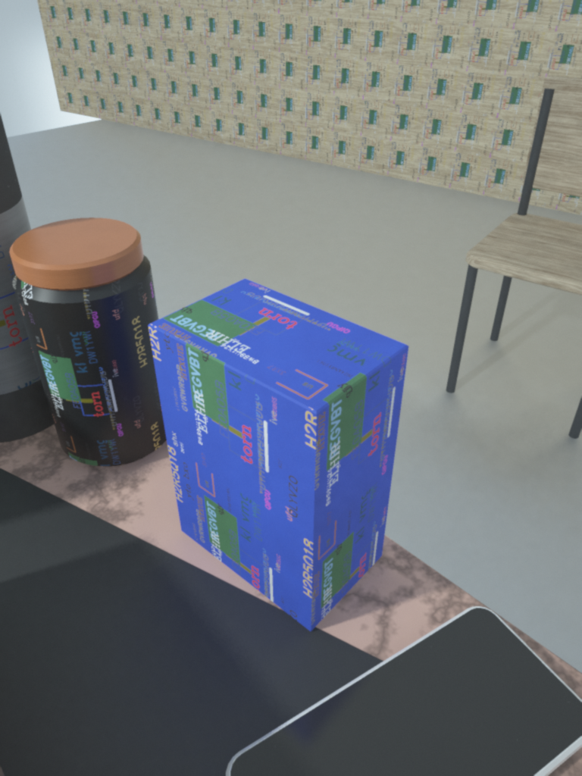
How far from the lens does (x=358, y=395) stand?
248mm

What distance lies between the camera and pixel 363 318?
2.33 meters

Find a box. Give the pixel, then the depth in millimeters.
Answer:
(280, 439), 252 millimeters

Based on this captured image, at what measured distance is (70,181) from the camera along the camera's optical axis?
12.018 feet

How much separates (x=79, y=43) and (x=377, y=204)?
2.96 metres

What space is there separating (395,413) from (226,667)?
0.15 meters

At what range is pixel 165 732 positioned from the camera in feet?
0.90

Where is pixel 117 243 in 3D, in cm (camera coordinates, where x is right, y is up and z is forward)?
(-9.8, 8.2, 34.7)

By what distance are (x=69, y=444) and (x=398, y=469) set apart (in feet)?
4.42

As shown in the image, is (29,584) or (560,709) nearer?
(560,709)

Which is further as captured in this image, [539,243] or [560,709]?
[539,243]

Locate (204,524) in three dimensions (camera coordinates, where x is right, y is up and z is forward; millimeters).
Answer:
(-47, -75, 338)

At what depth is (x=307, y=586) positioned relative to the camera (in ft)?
0.96

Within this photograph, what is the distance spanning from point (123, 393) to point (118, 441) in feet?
0.12

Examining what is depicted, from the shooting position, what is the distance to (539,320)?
2307 mm

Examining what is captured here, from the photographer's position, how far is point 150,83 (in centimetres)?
445.7

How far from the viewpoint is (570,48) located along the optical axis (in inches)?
112.67

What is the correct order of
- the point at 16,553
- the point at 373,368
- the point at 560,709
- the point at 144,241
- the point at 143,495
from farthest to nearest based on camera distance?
the point at 144,241
the point at 143,495
the point at 16,553
the point at 560,709
the point at 373,368
